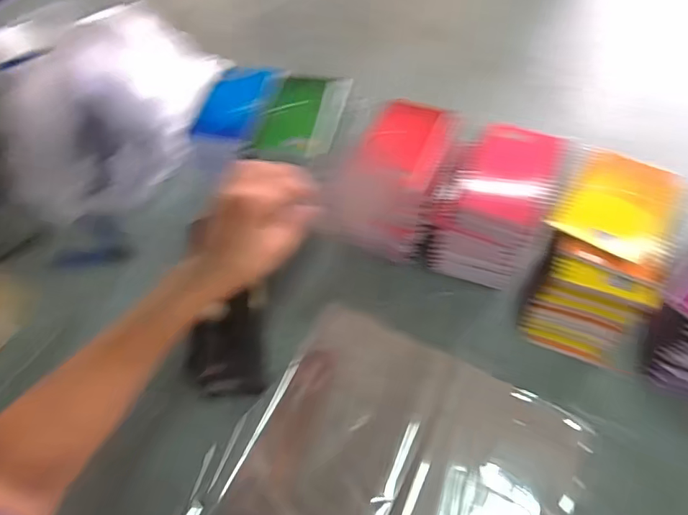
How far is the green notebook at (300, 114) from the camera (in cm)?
57.8
